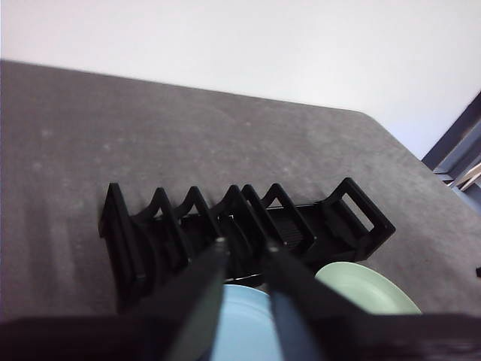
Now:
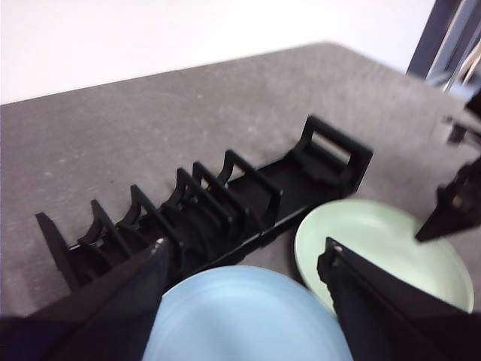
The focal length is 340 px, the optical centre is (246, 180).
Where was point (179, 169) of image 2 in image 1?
[233, 185]
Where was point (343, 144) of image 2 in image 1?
[369, 213]
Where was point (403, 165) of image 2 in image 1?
[410, 248]
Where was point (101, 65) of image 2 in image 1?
[174, 67]
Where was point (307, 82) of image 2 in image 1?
[342, 144]
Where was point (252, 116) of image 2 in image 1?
[290, 158]
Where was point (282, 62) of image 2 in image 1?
[323, 118]
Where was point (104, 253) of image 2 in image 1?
[148, 236]
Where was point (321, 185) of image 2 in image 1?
[339, 241]
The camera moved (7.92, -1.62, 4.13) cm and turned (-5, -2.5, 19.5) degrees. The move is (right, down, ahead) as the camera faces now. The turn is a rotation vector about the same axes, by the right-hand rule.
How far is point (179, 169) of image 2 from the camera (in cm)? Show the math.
Same point in image 1: (233, 185)
Lens distortion: small
Corrected for the turn = (233, 185) rotated by (5, 2.5, -19.5) degrees = (245, 157)
Shift in x = 245 − 179 = 66 px
Pixels from centre = 245 − 246 = -1 px
Depth = (focal length × move right − pixels from centre × move ahead) ÷ shift = (340 × 7.92 − (-1) × 4.13) ÷ 66 = (2692.8 − (-4.13)) ÷ 66 = 2696.93 ÷ 66 = 40.9 cm
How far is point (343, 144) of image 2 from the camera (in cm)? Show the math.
Same point in image 1: (369, 213)
Lens distortion: small
Corrected for the turn = (369, 213) rotated by (5, 2.5, -19.5) degrees = (385, 138)
Shift in x = 385 − 343 = 42 px
Pixels from centre = 385 − 246 = 139 px
Depth = (focal length × move right − pixels from centre × move ahead) ÷ shift = (340 × 7.92 − 139 × 4.13) ÷ 42 = (2692.8 − 574.07) ÷ 42 = 2118.73 ÷ 42 = 50.4 cm
